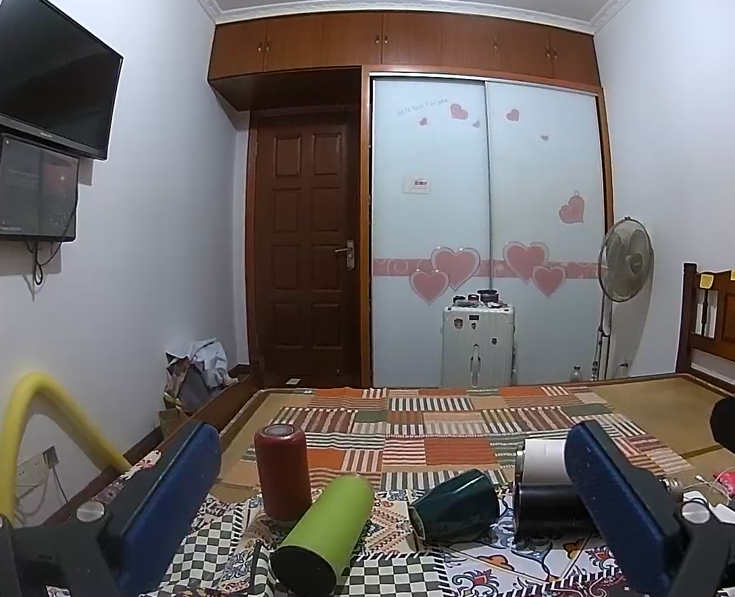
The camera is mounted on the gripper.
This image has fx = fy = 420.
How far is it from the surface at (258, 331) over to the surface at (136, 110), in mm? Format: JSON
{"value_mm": 1888}
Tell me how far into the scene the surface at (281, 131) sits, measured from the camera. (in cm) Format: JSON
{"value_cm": 293.3}
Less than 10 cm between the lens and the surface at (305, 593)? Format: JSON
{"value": false}
